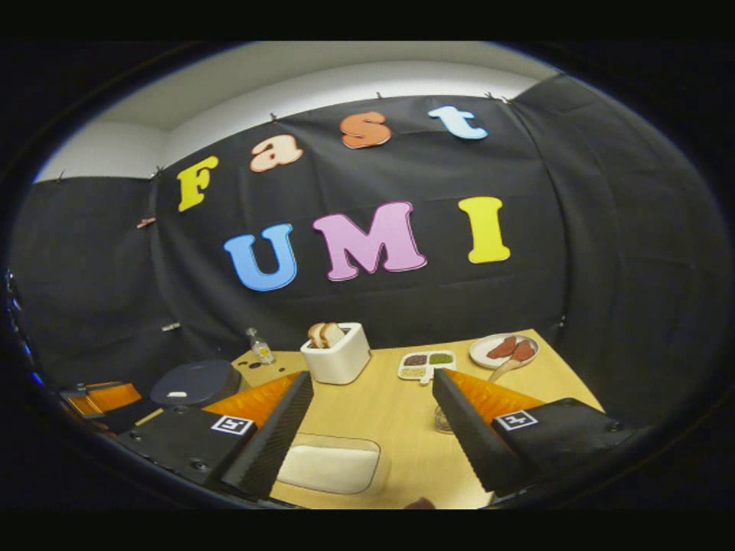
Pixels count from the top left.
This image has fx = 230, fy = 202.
depth of point (551, 361) (m)	0.407
further back: point (256, 317) or point (440, 148)	point (256, 317)
shallower of point (479, 275) and point (339, 376)	point (339, 376)
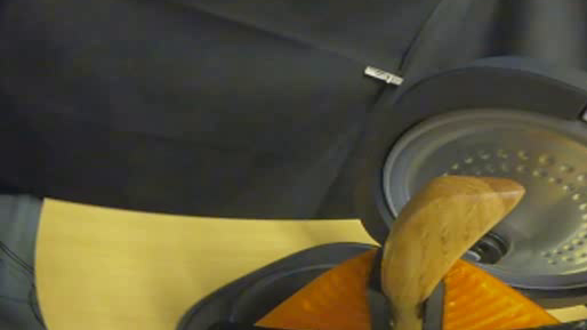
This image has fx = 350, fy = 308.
depth of the wooden spoon @ (434, 241) (m)	0.101
further back: point (329, 187) or point (480, 304)	point (329, 187)
shallower of point (370, 292) and point (323, 162)	point (370, 292)
